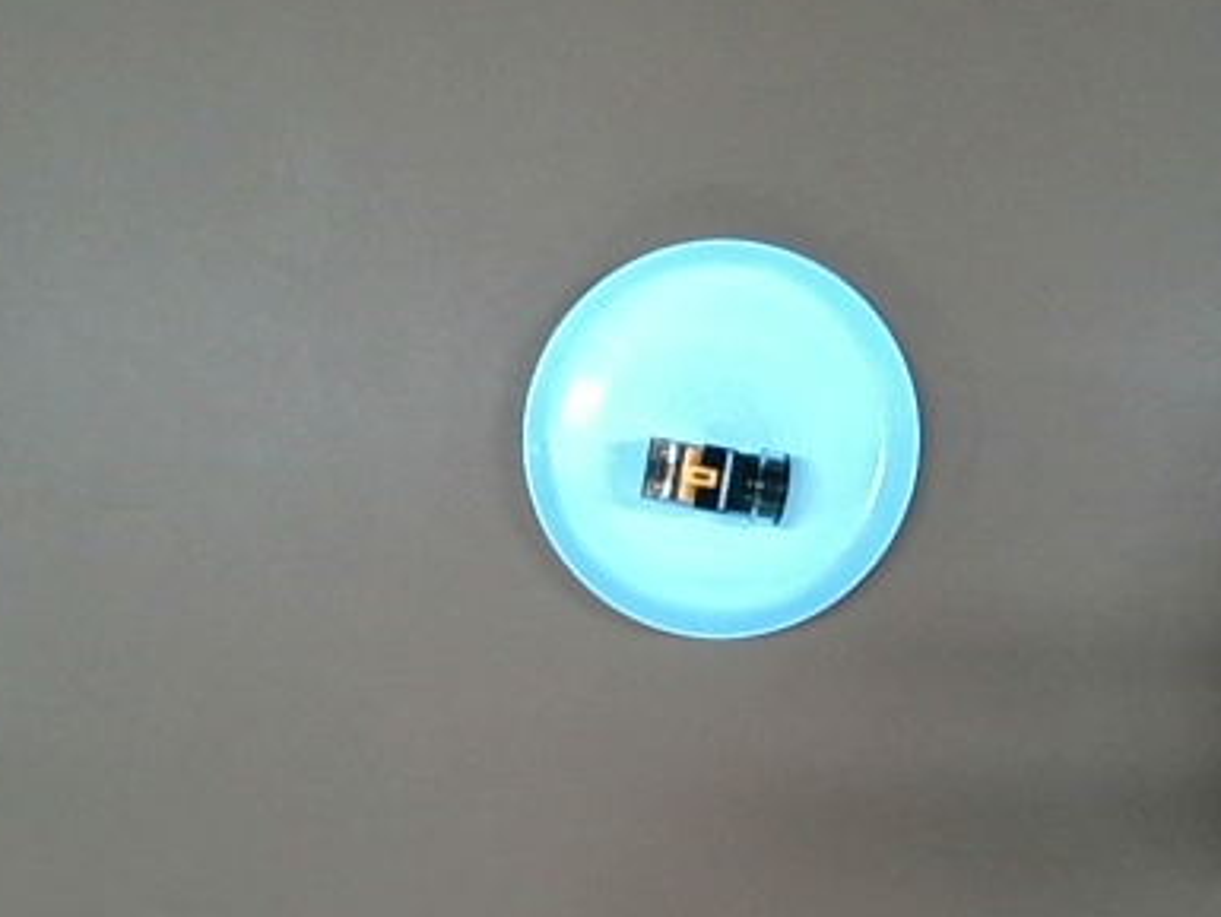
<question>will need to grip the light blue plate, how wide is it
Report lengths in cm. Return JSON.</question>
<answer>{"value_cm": 18.6}</answer>
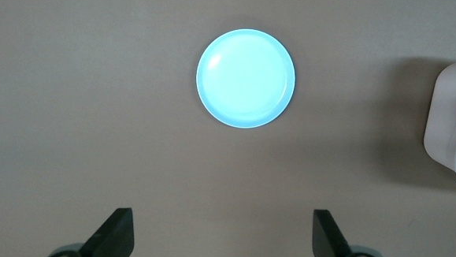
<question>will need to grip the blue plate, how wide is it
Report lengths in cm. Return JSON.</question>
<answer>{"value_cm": 18.5}</answer>
